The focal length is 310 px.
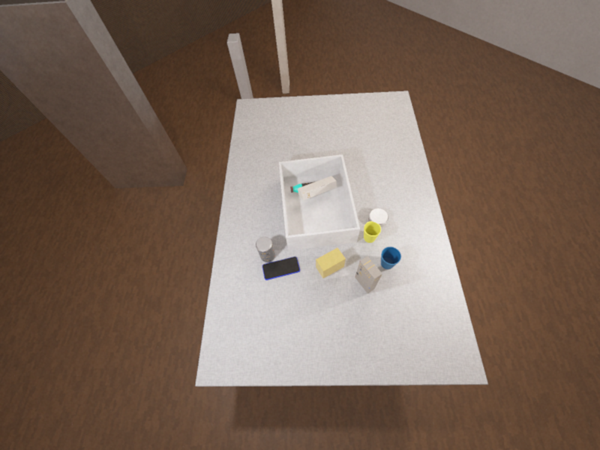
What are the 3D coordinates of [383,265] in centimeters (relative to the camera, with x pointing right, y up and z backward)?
(33.9, -16.2, -123.6)

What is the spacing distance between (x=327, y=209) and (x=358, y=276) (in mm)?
361

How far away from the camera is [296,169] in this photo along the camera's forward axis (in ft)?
4.814

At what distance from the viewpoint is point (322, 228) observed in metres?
1.372

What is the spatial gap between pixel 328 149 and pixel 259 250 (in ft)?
2.321

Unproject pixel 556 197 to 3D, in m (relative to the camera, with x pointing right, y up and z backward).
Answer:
(1.835, 0.196, -2.186)

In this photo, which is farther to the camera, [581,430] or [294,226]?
[581,430]

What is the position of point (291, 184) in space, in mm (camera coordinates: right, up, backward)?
(-42, 201, -1504)

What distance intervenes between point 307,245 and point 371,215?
31.8 cm

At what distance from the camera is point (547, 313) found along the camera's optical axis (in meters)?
1.802

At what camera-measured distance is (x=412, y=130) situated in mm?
1641

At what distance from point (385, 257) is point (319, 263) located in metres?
0.293

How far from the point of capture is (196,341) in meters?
1.832

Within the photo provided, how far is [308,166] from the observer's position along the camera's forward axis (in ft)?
4.783

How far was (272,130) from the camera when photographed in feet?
5.564

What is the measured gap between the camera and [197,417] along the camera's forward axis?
5.377 feet

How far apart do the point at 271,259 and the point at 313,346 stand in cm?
38.3

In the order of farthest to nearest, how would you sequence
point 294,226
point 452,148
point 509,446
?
point 452,148 > point 509,446 > point 294,226

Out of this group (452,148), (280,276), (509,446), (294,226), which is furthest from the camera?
(452,148)

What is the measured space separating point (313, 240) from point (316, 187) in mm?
255

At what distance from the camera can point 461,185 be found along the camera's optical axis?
7.482 feet

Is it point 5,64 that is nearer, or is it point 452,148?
point 5,64
